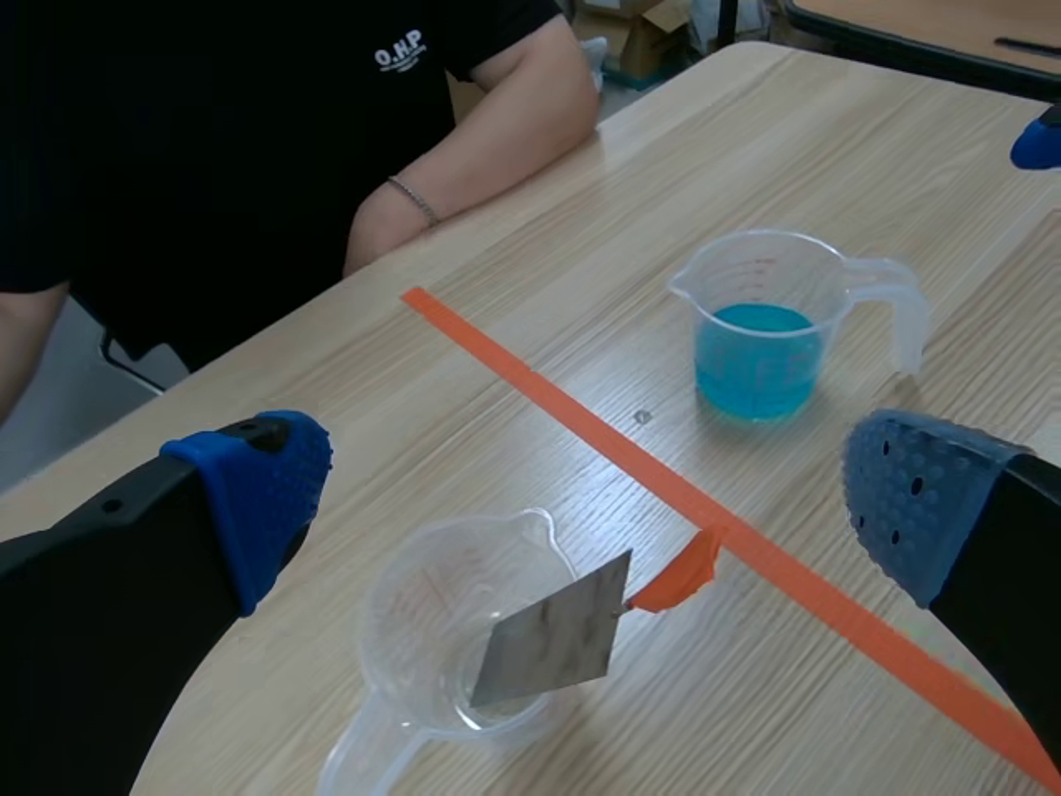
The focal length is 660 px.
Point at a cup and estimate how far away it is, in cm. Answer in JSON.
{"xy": [771, 294], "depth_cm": 41.8}
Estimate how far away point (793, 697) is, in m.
0.305
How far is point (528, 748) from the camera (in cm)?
30.8
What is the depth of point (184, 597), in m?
0.081
